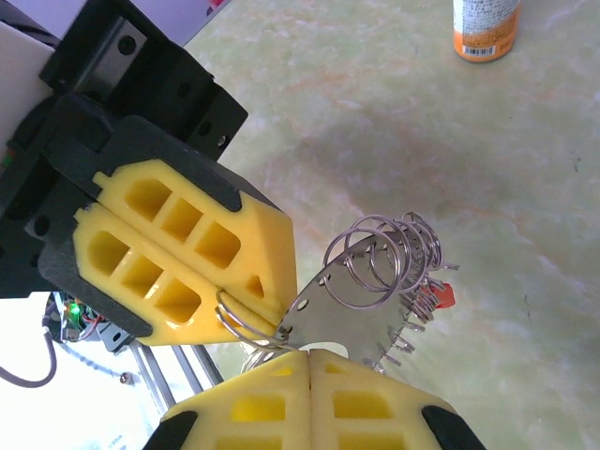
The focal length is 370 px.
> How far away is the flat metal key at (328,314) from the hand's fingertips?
about 18 millimetres
